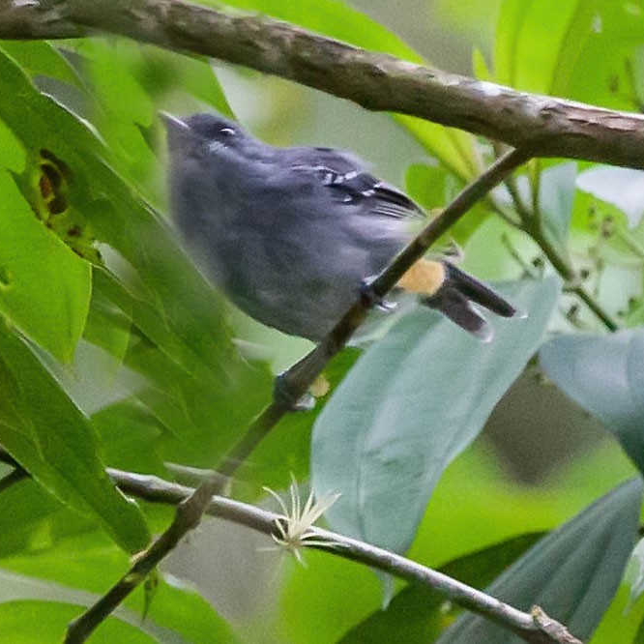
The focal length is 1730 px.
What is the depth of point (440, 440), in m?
0.523
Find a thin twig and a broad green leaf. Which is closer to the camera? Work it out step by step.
Thin twig: pixel (293, 393), depth ≈ 45.5 cm
Broad green leaf: pixel (416, 413), depth ≈ 53.7 cm
Depths: 45.5 < 53.7
Answer: thin twig
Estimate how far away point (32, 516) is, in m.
0.529
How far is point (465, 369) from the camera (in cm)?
55.2
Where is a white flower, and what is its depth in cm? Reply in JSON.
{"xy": [301, 520], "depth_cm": 46.4}
